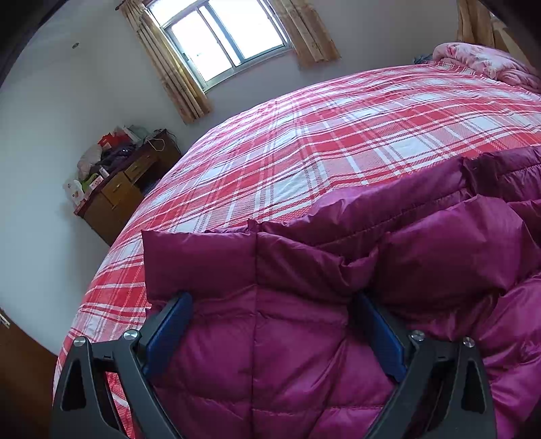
> Could you estimate how far the brown wooden desk at (125, 189) is from the camera? Give it in centimeters. Tell me briefly.
Roughly 131.3 centimeters from the viewpoint.
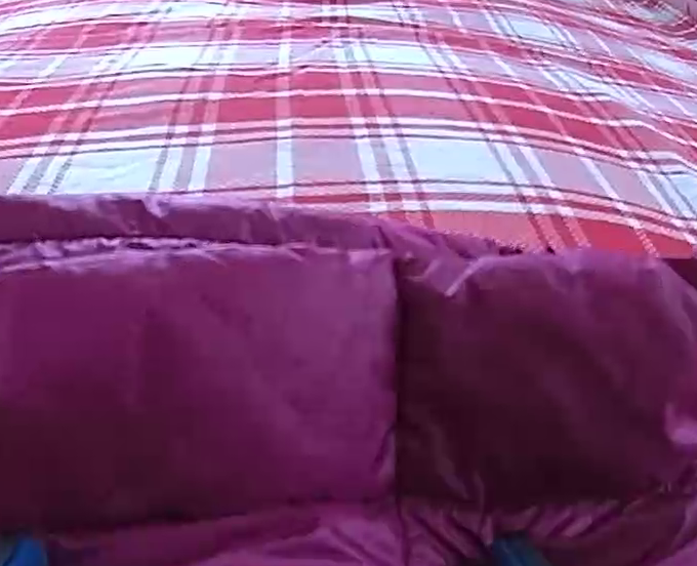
> Could you estimate how far point (198, 458) is from the camera? Give it in centimeters. Tell me briefly.
Roughly 10.3 centimeters from the viewpoint.
